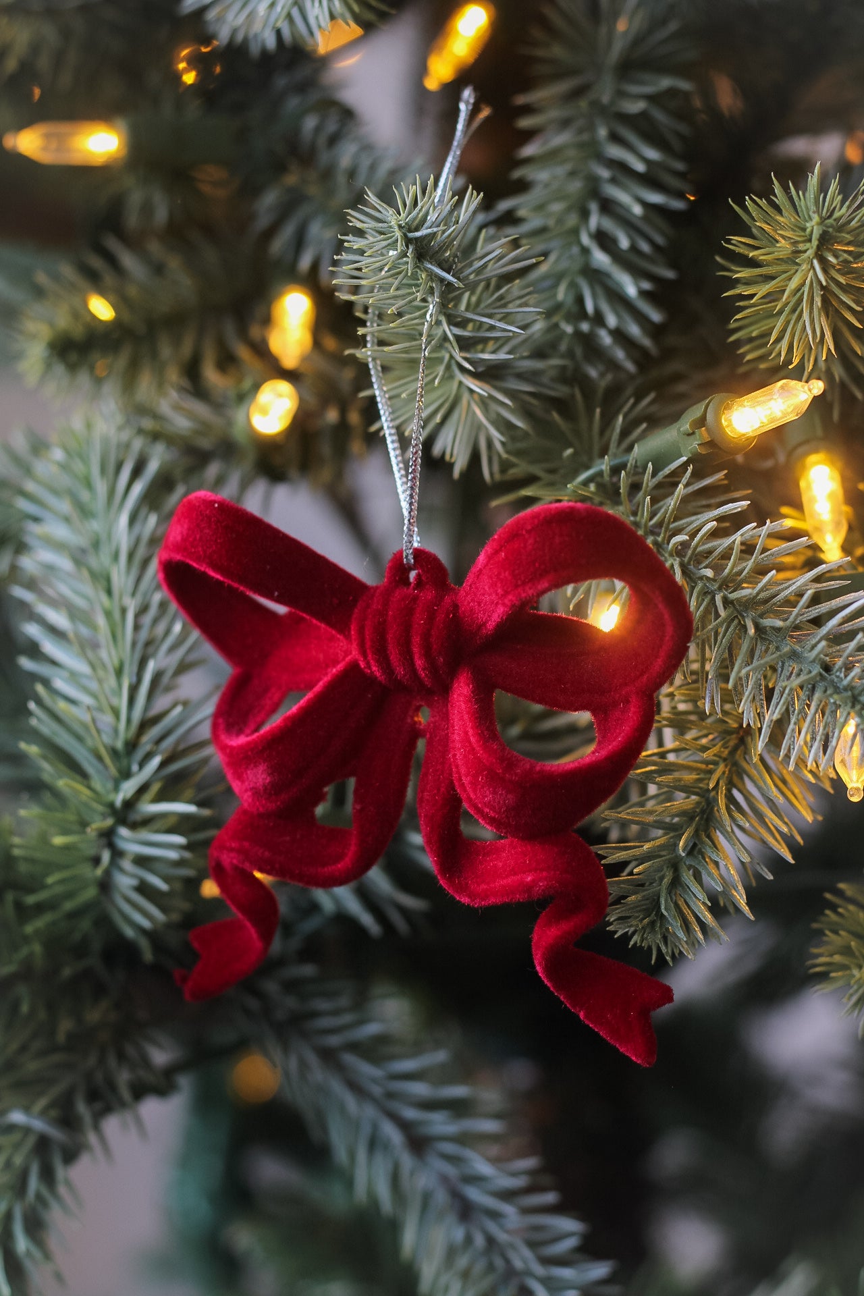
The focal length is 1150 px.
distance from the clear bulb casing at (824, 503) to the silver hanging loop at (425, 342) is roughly 8cm
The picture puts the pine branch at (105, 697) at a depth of 26cm.
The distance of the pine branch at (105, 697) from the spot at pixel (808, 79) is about 21cm.
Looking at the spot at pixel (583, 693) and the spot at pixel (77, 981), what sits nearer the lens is the spot at pixel (583, 693).
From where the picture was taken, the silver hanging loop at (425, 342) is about 20cm away.
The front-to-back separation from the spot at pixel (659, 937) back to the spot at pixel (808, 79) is 5cm.
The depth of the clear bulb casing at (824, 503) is 22cm.
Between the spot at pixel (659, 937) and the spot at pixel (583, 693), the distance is 5cm.
